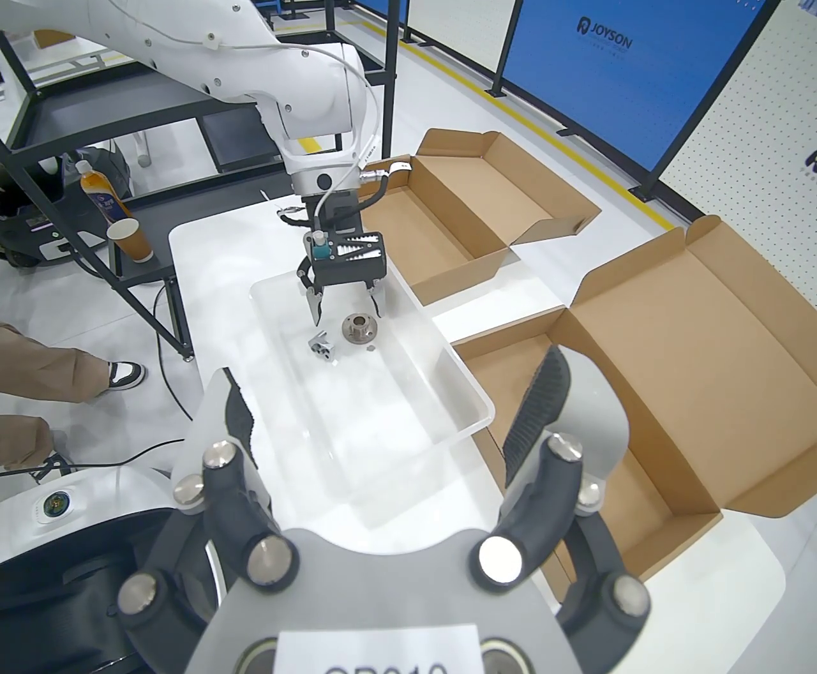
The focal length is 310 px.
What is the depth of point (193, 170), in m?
1.590
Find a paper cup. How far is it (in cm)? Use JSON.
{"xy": [126, 232], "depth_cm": 73.4}
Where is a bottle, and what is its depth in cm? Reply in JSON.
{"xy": [94, 183], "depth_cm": 72.2}
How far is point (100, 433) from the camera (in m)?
0.909
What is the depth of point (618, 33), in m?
1.452
